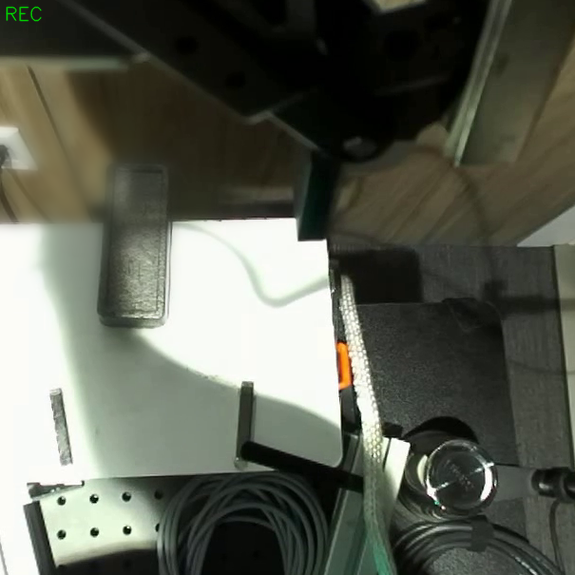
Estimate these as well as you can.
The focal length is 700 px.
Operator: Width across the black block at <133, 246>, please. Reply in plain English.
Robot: Just about 54 mm.
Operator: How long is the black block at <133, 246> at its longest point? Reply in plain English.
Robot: 132 mm or so.
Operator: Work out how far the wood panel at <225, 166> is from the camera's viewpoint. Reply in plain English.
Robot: Estimated at 1180 mm.
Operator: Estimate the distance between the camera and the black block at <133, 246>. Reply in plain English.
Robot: 559 mm, roughly.
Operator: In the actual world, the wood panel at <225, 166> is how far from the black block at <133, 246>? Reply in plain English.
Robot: It's about 650 mm.
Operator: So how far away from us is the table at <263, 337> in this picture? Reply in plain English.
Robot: The camera is 550 mm from the table at <263, 337>.
